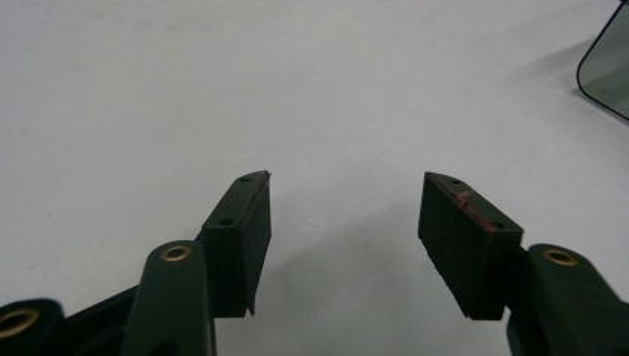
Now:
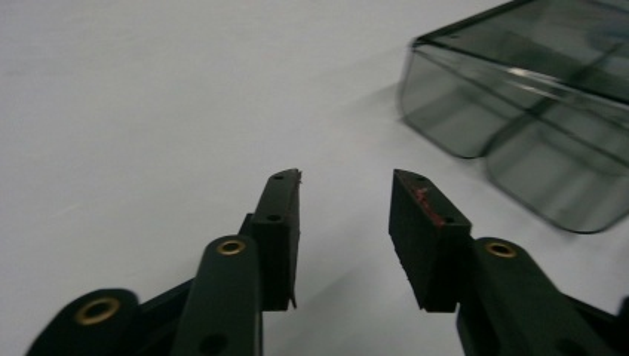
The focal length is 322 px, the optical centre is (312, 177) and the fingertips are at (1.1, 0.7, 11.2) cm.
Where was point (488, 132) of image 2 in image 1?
out of view
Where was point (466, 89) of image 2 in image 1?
out of view
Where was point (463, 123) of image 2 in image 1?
out of view
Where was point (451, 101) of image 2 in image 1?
out of view
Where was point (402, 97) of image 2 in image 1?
[581, 64]
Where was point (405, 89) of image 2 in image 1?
[589, 54]
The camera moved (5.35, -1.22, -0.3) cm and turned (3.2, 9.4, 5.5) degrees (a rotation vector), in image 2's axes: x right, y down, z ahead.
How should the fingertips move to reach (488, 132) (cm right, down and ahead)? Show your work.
Match in image 1: out of view, so can't triangulate
Estimated depth ≈ 16.3 cm
Right of the camera = (x - centre x) × depth / focal length = (488 - 312) × 16.3 / 322 = 8.9 cm
Down from the camera = (y - centre y) × depth / focal length = (132 - 177) × 16.3 / 322 = -2.3 cm
Offset = (right, down, depth) - fingertips = (8.9, -2.3, 16.3) - (1.1, 0.7, 11.2) = (7.8, -3.0, 5.1) cm
Between the fingers? no
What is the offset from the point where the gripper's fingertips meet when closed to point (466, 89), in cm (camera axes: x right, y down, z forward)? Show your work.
Match in image 1: out of view, so can't triangulate
Estimated depth ≈ 16.1 cm
Right of the camera = (x - centre x) × depth / focal length = (466 - 312) × 16.1 / 322 = 7.7 cm
Down from the camera = (y - centre y) × depth / focal length = (89 - 177) × 16.1 / 322 = -4.4 cm
Offset = (right, down, depth) - fingertips = (7.7, -4.4, 16.1) - (1.1, 0.7, 11.2) = (6.6, -5.1, 4.9) cm
Between the fingers? no
